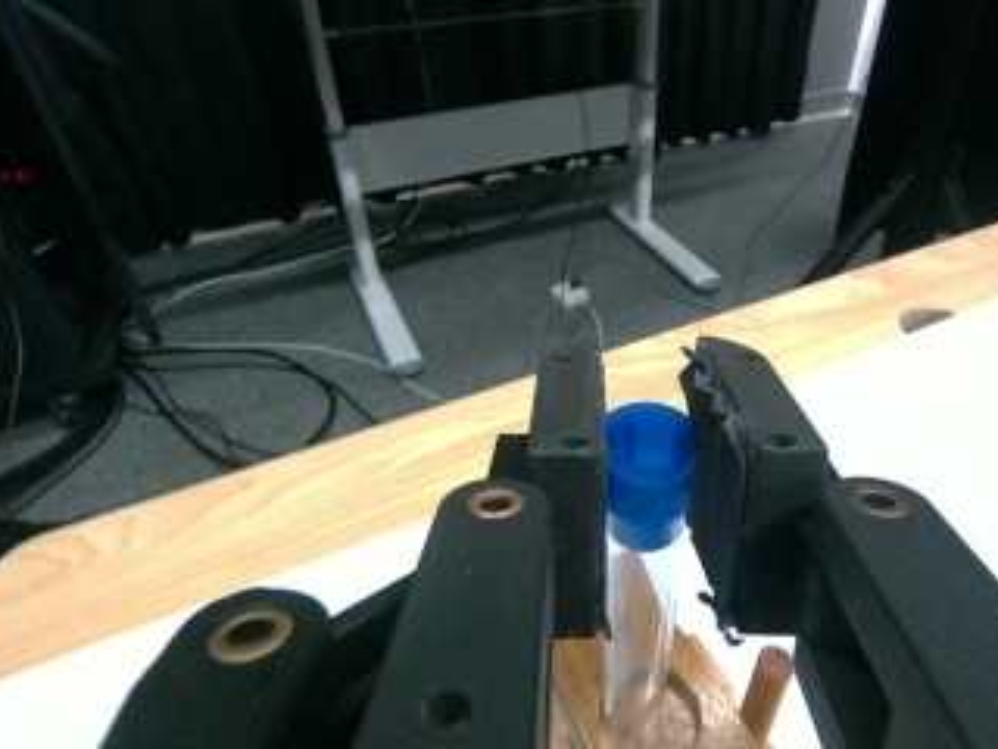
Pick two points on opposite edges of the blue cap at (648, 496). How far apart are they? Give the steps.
Real size: about 2.0 cm
Edge pixels: (648, 404), (648, 550)
Size in pixels = 550 - 404 = 146 px
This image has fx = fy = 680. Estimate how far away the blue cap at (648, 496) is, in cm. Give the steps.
Depth = focal length * real size / size in pixels = 680 * 2.0 / 146 = 9.3 cm
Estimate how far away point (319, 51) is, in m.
1.31
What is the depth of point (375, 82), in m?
1.73
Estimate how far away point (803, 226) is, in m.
1.92
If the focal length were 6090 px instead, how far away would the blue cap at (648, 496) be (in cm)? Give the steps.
Depth = focal length * real size / size in pixels = 6090 * 2.0 / 146 = 83.4 cm
